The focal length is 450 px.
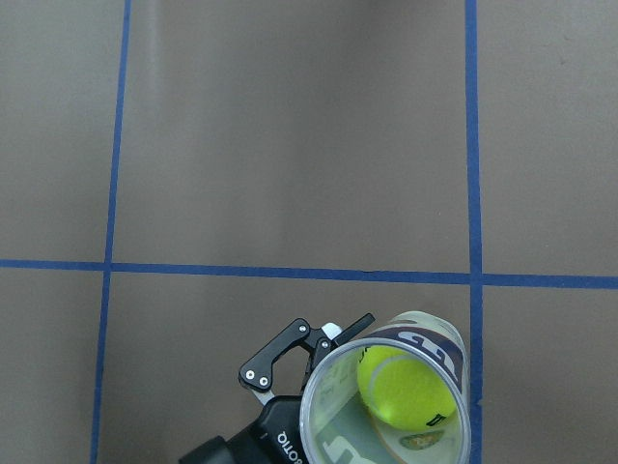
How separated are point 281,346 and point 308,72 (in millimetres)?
287

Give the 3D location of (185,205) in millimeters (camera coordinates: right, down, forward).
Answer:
(-136, -27, 491)

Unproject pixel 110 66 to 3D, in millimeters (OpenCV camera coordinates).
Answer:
(-244, -201, 546)

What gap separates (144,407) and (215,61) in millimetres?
388

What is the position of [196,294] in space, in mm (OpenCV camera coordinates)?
(-120, 68, 476)

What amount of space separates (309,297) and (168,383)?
185mm

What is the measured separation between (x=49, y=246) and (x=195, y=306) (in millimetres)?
223

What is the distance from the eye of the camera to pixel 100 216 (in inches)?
20.81

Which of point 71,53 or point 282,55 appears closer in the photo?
point 282,55

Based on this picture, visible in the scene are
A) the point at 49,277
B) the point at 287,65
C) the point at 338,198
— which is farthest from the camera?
the point at 49,277

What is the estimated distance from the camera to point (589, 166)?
0.366 m

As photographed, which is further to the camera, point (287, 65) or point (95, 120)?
point (95, 120)

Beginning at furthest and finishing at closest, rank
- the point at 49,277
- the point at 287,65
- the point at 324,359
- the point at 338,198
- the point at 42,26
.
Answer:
1. the point at 42,26
2. the point at 49,277
3. the point at 287,65
4. the point at 338,198
5. the point at 324,359

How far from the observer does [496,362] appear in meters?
0.375

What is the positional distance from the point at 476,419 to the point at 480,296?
0.103 m

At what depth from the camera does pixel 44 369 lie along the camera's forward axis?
534 mm

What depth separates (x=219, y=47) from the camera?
0.496 meters

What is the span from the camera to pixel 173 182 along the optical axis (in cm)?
49.9

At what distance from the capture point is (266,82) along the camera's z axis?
47.2 centimetres

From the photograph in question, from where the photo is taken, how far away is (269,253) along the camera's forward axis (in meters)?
0.452

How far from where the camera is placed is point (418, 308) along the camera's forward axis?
40.0 cm

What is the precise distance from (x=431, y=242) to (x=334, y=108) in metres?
0.162
